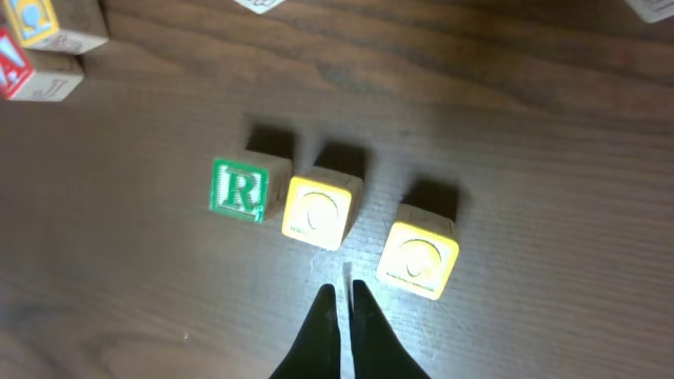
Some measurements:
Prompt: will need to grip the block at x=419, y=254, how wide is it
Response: about 1.2 inches

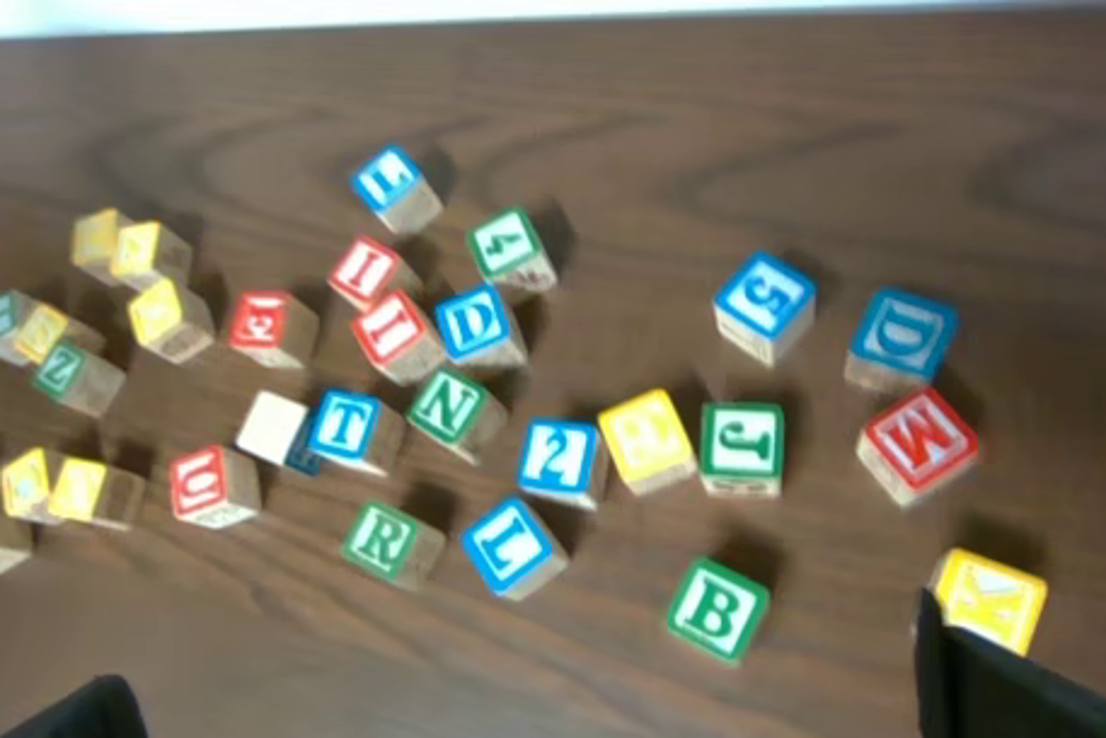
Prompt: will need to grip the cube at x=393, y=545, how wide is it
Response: about 1.5 inches

